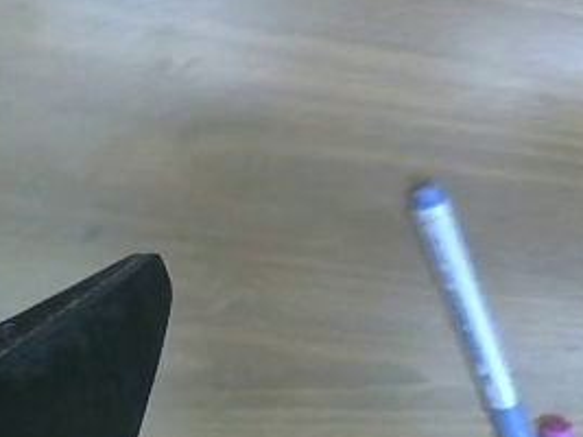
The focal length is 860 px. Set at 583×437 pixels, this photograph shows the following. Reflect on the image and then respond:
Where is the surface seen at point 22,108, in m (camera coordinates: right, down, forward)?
(-0.089, -0.038, 0.305)

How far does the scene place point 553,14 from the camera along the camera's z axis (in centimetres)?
31.8

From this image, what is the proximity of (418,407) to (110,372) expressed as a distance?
22.3 centimetres

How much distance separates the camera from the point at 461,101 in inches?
12.60

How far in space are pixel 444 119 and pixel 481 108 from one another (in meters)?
0.01

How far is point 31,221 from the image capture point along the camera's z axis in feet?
1.02

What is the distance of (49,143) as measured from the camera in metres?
0.31

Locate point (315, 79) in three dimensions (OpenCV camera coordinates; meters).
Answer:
(0.009, -0.051, 0.314)

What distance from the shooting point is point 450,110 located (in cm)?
32.0

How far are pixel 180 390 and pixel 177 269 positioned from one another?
1.75 inches

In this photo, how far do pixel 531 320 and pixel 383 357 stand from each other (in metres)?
0.06

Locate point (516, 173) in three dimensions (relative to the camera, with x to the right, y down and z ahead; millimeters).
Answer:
(88, -17, 326)

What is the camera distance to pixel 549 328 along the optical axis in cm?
33.7

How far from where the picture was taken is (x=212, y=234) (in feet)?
1.04

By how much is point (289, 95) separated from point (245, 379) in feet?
0.35

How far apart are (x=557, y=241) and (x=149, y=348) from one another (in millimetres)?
224

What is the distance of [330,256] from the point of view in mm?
324

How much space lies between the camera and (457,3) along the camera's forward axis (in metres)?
0.31
